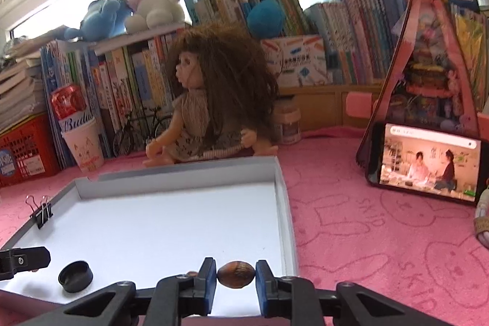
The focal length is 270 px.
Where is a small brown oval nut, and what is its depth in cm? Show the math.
Pixel: (235, 274)
Endpoints: (236, 260), (236, 289)
Span in pixels = 289 - 260 = 29 px
Physical span ≈ 1.5 cm
Depth = focal length · physical span / span in pixels = 270 · 1.5 / 29 = 14.0 cm
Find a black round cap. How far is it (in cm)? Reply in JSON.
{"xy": [75, 276], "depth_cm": 20.9}
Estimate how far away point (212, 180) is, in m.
0.34
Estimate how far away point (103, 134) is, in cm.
53.6
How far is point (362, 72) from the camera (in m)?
0.45
